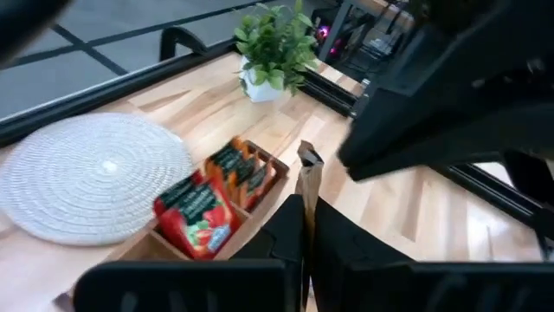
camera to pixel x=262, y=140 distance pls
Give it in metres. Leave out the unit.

0.467

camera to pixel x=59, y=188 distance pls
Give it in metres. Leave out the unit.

0.298

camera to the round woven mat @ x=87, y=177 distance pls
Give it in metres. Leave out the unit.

0.317

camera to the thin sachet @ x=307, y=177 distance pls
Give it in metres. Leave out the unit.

0.090

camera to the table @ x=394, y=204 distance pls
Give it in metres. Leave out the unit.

0.464

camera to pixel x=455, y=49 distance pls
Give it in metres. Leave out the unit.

0.095

